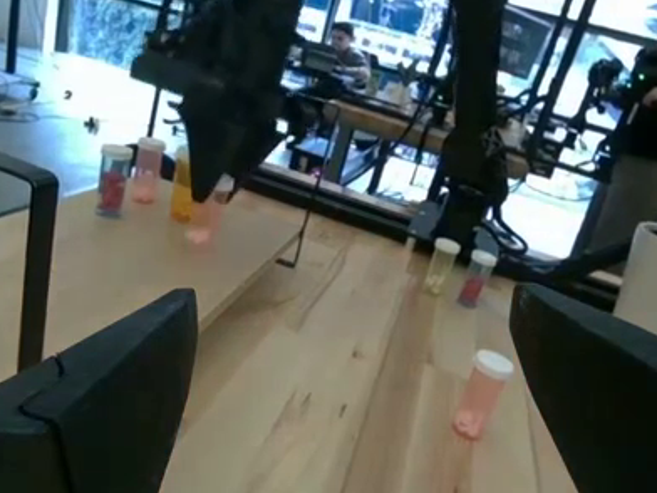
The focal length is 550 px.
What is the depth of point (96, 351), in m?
0.08
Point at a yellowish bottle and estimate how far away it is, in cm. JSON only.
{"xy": [176, 186], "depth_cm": 52.2}
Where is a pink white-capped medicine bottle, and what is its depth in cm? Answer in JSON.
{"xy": [151, 146], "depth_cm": 52.9}
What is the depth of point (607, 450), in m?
0.08
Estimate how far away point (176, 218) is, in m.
0.53
